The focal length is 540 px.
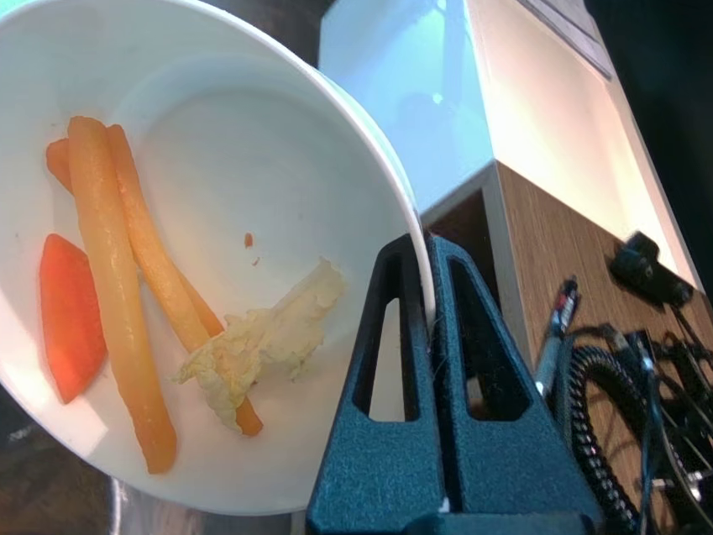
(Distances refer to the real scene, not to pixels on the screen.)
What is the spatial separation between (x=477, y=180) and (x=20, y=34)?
40.7cm

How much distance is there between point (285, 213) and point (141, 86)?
4.8 centimetres

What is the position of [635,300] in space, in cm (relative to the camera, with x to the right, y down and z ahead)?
(26.0, 3.0, 48.9)

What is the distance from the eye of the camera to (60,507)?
28.3 cm

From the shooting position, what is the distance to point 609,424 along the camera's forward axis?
13.72 inches

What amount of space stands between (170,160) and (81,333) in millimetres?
53

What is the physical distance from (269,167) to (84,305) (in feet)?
0.208

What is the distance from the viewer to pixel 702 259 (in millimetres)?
743

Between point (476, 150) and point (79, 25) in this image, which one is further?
point (476, 150)

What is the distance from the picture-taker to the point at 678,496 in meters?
0.328

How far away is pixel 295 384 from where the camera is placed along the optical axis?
0.158m

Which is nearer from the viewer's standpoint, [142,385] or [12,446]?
[142,385]

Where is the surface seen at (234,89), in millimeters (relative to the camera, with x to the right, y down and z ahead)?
(-31, -45, 139)

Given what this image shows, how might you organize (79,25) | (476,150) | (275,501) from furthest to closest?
(476,150) → (275,501) → (79,25)

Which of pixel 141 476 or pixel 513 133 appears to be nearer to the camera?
pixel 141 476

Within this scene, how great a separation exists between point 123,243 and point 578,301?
1.176 feet

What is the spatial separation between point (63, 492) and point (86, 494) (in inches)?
0.72

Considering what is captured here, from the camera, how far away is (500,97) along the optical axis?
54.9cm

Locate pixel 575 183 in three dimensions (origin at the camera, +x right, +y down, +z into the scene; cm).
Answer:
(22.9, -8.8, 55.4)

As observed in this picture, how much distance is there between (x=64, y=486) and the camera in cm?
28.2

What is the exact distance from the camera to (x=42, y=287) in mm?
147

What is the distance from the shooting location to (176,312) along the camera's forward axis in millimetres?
151

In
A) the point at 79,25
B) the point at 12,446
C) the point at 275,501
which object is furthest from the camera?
the point at 12,446
